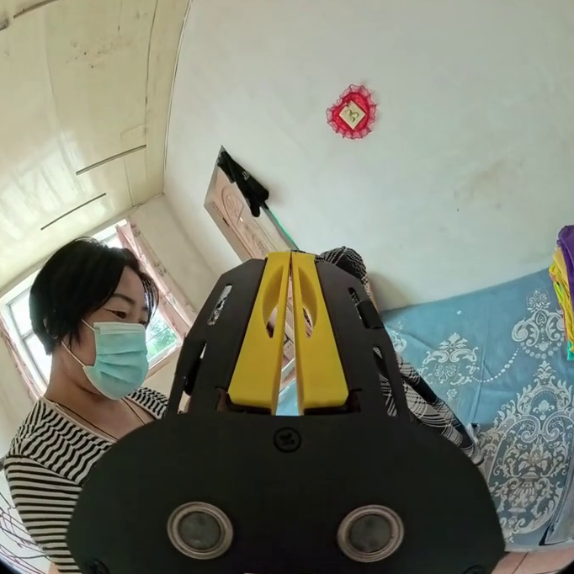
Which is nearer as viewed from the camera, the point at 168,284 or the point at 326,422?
the point at 326,422

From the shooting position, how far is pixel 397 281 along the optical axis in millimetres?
1358

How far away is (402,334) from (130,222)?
388.8cm

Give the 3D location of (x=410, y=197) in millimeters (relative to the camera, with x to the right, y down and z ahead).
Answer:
(599, -419, 984)

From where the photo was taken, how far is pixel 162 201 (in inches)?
132.12

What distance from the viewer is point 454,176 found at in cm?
77.0

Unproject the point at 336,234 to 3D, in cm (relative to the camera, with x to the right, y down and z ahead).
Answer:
(32.3, -34.1, 148.8)

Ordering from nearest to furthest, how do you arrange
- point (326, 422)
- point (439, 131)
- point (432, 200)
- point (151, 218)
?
point (326, 422) < point (439, 131) < point (432, 200) < point (151, 218)

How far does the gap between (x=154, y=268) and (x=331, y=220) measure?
300.6 cm

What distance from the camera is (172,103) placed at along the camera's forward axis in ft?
5.743

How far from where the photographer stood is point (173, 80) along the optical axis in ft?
4.934

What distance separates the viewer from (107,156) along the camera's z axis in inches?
72.87

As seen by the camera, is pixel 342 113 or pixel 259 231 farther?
pixel 259 231

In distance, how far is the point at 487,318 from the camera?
791 millimetres

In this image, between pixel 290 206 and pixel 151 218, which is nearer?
pixel 290 206

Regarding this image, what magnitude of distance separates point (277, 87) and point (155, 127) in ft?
5.895

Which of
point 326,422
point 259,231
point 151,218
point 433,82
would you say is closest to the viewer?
point 326,422

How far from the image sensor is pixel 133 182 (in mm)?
2603

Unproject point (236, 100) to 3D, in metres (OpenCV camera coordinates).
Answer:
(-0.363, -1.274, 1.275)

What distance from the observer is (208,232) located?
3025 millimetres

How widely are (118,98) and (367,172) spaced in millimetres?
2187

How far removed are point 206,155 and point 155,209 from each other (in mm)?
1942

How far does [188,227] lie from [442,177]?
11.277ft
